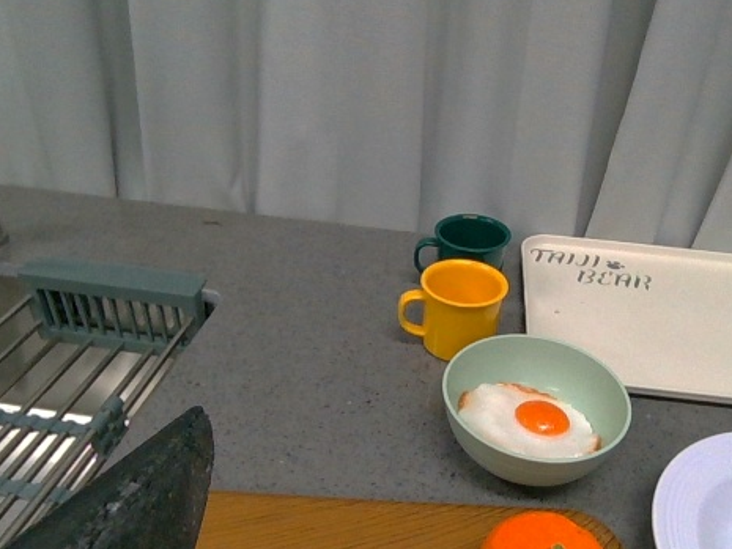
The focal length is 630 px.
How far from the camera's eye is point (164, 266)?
698 millimetres

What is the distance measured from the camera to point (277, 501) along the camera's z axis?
0.41 meters

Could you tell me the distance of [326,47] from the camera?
0.69 metres

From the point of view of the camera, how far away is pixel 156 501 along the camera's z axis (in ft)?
0.26

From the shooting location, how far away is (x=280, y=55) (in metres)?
0.70

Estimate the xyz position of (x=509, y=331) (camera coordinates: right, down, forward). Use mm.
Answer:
(137, 54, 592)

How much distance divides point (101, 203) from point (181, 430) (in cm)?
81.1

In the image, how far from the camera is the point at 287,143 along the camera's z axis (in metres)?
0.75

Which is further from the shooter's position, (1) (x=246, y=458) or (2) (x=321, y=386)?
(2) (x=321, y=386)

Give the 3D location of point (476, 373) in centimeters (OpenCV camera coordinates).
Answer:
(8.6, 7.7, 48.1)

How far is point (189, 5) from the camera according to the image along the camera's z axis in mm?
687

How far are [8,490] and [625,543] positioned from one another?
464 millimetres

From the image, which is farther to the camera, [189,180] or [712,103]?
[189,180]

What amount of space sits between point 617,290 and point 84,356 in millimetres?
568

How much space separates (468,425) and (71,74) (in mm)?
621

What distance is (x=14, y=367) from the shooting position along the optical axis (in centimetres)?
64.7

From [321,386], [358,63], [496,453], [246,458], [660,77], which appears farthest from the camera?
[358,63]

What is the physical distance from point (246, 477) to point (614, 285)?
1.445 ft

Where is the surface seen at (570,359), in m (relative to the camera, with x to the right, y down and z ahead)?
(0.160, 0.066, 0.477)

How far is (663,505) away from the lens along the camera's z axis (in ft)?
1.23

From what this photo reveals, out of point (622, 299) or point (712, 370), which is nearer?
point (712, 370)

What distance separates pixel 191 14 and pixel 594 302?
0.52m

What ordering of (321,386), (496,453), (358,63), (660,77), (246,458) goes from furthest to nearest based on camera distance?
(358,63)
(660,77)
(321,386)
(246,458)
(496,453)
